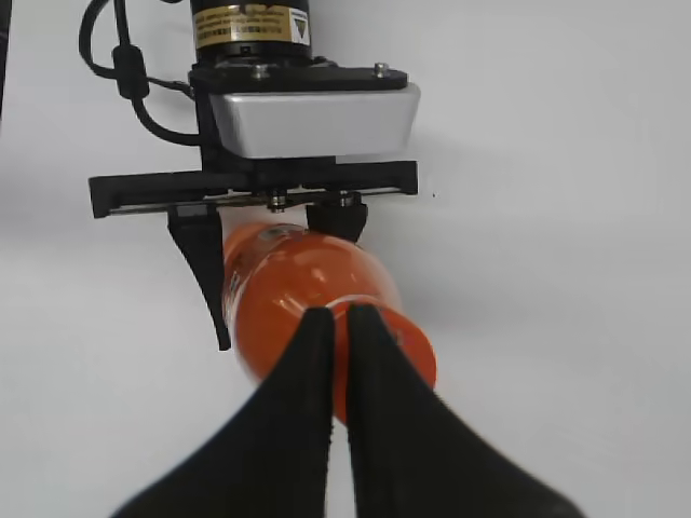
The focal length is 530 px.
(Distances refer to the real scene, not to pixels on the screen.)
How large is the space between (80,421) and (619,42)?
0.464m

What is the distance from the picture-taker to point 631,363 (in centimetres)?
42.1

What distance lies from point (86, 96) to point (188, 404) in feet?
0.676

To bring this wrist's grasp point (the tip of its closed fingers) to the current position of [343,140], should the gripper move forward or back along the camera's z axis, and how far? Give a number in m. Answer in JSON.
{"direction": "forward", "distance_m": 0.069}

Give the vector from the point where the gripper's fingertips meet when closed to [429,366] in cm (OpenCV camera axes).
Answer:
(2.0, 0.4, 0.0)

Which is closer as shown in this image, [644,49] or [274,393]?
[274,393]

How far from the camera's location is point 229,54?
0.772 feet

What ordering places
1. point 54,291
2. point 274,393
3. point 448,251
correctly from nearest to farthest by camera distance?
point 274,393
point 54,291
point 448,251

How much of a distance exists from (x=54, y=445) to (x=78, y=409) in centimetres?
2.6

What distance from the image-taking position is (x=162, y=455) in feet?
1.144

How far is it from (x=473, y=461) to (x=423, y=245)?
12.54 inches

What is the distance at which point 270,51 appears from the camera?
0.236m

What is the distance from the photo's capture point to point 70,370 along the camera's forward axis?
335 millimetres

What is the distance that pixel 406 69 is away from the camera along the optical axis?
37.4cm

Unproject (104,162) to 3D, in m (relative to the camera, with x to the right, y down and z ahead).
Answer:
(-0.153, -0.048, 0.334)

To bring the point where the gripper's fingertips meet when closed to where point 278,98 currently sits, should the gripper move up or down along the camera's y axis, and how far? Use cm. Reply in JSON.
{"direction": "up", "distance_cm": 7.2}

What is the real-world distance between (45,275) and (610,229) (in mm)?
399

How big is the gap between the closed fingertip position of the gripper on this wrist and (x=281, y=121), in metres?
0.091

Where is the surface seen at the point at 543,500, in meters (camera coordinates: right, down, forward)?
(0.021, 0.028, 0.057)

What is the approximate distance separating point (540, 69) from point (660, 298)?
0.204 m

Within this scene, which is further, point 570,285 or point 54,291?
point 570,285

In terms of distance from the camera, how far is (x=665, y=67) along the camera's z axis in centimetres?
41.6

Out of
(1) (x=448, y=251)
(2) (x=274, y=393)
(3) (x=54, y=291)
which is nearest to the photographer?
(2) (x=274, y=393)

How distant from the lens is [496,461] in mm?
66

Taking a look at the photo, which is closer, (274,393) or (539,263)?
(274,393)

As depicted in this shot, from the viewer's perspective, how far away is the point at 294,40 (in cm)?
24.2

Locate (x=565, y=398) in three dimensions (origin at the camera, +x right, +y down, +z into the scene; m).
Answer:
(0.167, 0.123, 0.410)
